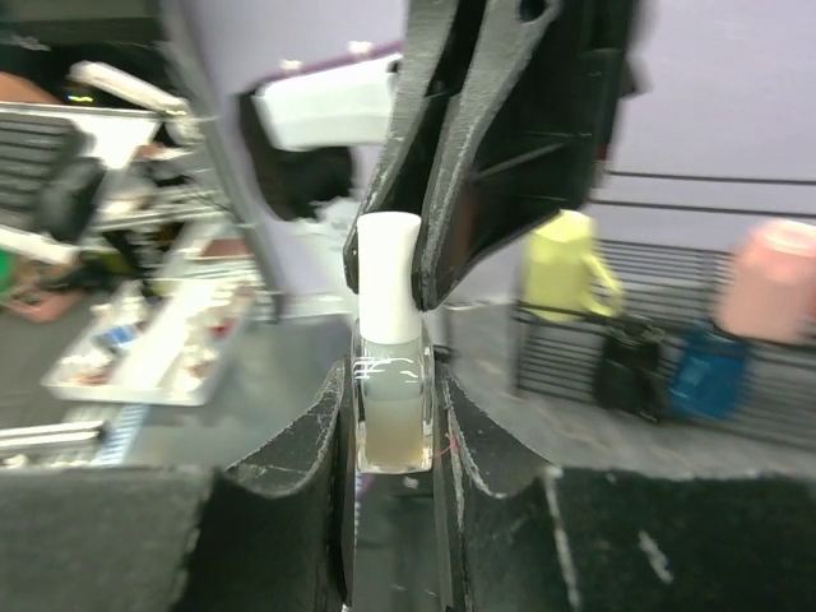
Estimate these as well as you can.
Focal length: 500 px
Query: Does moving the white cap seen at column 386, row 235 rightward, as the camera sees it, eat into the gap between it and the pale pink cup?
Result: yes
Query: If the white cap seen at column 386, row 235 got shoved toward the pale pink cup, would it move to the right from the camera's view?
Result: yes
